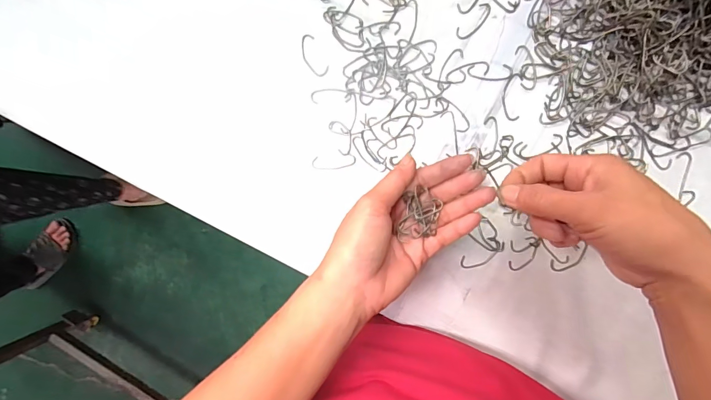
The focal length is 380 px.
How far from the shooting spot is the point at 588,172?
23.5cm

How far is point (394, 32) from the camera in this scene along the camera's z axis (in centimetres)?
32.8

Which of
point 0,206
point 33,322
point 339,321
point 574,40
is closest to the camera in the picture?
point 339,321

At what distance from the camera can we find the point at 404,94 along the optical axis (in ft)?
1.09

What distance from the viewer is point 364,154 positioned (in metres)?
0.34

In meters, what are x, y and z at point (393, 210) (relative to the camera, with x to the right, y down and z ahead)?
(0.030, 0.008, 0.289)

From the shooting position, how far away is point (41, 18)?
0.39 meters

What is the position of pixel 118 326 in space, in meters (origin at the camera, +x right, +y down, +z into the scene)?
(-0.805, 0.431, 1.275)

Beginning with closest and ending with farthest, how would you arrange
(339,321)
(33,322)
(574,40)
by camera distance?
(339,321) < (574,40) < (33,322)

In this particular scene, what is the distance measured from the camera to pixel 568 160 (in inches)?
9.68

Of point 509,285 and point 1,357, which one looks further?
point 1,357

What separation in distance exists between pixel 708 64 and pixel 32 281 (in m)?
1.68

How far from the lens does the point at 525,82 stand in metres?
0.32

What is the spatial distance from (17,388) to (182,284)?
652 mm

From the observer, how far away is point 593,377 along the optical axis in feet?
1.07

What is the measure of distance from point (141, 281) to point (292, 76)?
1.18m

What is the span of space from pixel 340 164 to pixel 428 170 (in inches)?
3.56

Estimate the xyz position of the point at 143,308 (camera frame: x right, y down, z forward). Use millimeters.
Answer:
(-710, 362, 1254)

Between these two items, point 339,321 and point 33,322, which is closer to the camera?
point 339,321

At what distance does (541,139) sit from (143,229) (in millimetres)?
1227

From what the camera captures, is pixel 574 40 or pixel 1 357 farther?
pixel 1 357

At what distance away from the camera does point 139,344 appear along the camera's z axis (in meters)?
1.28

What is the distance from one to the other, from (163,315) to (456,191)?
4.121 ft
